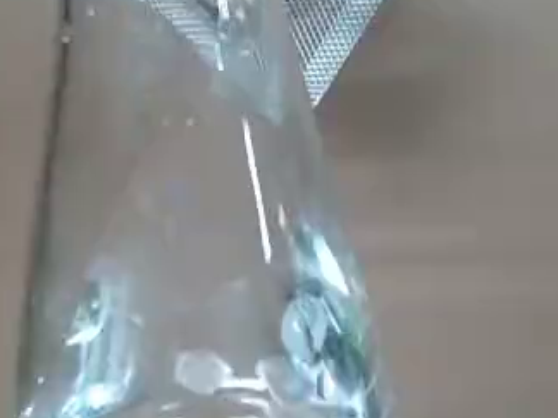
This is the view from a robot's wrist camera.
i need the depth for the conical flask at (204, 363)
Answer in metres. Leave out the unit.
0.216
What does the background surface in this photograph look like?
A plain, blurred brown surface
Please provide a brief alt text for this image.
Close-up of a clear, conical glass vessel
What is the distance between the camera and the spot at pixel (279, 348)? Answer in metres. Leave out the unit.
0.235
What depth does the camera see the spot at pixel (334, 406) at? Answer in metres. Leave out the unit.
0.189
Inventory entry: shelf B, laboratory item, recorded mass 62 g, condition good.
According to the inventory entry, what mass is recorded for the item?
62 g
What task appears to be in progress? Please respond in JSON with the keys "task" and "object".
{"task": "holding or handling", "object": "transparent flask-like vessel"}
how far away is the spot at pixel (407, 224) from the camera in this shot
Answer in metres. Leave out the unit.
0.409
